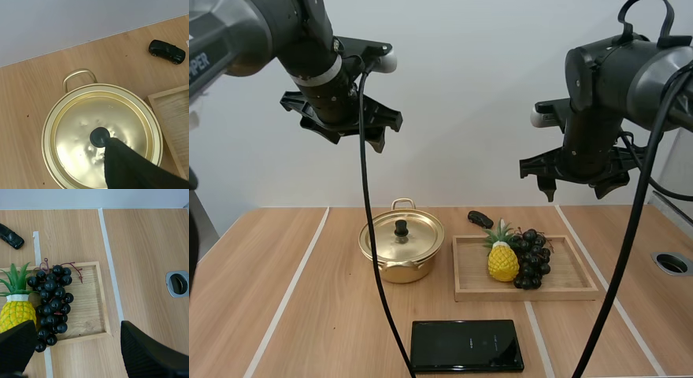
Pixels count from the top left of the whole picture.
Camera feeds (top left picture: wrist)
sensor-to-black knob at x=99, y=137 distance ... 30.4 centimeters
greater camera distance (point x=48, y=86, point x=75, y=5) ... point x=48, y=86
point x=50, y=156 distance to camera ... 32.0 centimeters
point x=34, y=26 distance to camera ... 37.1 centimeters
